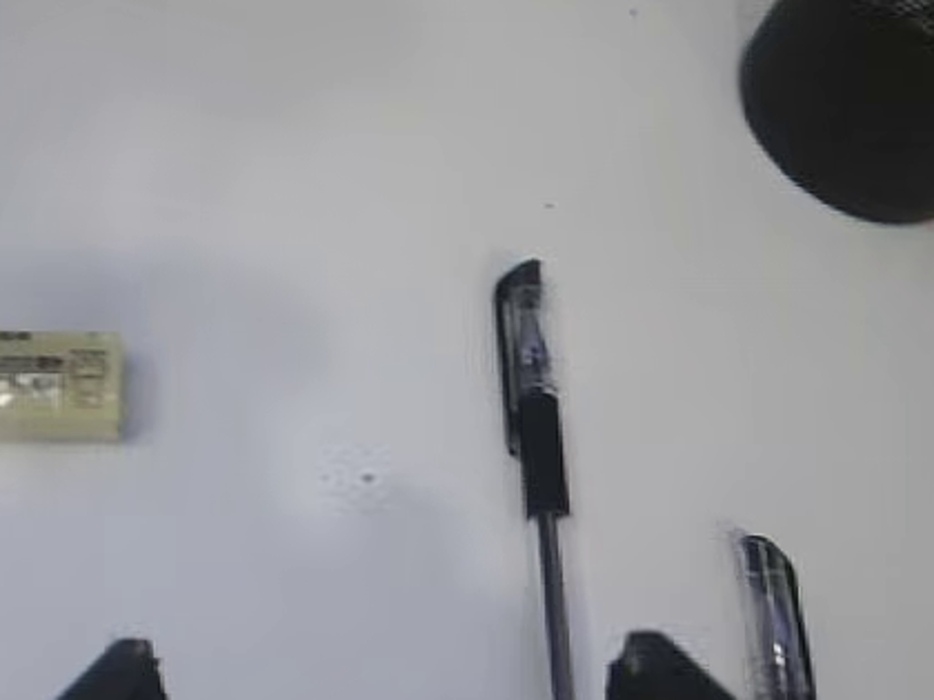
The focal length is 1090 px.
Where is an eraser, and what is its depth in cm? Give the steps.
Position in the image: (45, 383)
Opposite edges: (43, 441), (45, 332)
Apparent span = sqrt((45 - 43)**2 + (441 - 332)**2) = 109 px
Real span ~ 2.4 cm
Distance from the camera = focal length * real span / apparent span = 1090 * 2.4 / 109 = 24.0 cm
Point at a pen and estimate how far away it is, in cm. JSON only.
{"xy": [545, 525], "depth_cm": 25.3}
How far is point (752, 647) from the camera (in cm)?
25.5
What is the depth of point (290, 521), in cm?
24.6
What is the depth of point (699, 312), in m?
0.294
